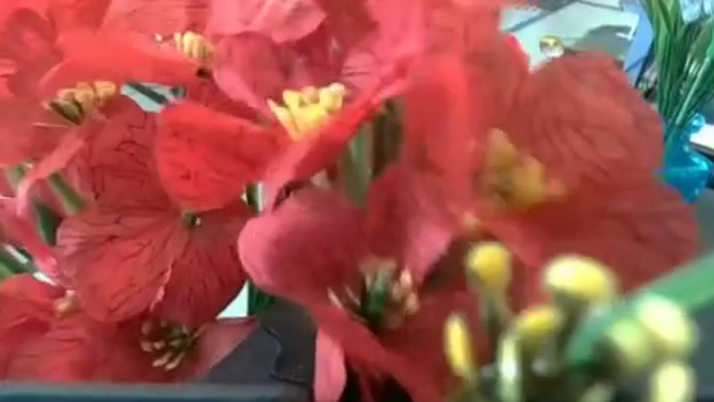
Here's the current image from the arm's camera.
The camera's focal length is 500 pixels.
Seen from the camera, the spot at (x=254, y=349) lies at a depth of 6.6cm.
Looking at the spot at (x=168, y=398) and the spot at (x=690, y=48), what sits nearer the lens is the spot at (x=168, y=398).
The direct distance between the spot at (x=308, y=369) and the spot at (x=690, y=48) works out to 46.8cm.
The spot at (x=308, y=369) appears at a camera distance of 6.2cm.
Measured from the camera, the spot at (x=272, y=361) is 6.3cm away.
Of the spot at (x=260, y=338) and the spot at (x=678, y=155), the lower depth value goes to the spot at (x=260, y=338).
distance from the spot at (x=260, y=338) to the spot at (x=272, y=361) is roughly 0.7cm
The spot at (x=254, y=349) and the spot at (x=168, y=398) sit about 3.2cm from each other.
